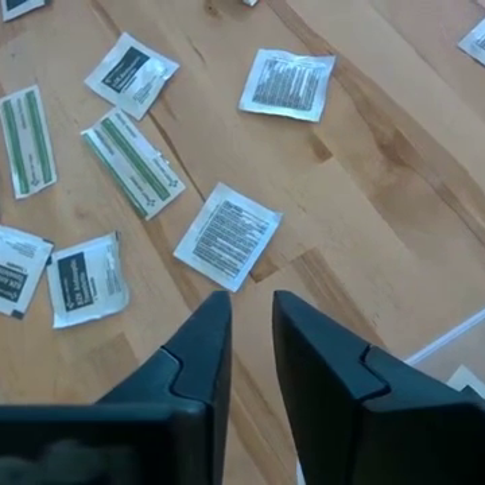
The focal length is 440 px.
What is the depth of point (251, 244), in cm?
27.7
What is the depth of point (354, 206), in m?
0.274
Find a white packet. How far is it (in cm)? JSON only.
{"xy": [132, 73], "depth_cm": 32.9}
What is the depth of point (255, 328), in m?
0.265
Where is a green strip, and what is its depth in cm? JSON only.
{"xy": [39, 134], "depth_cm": 33.2}
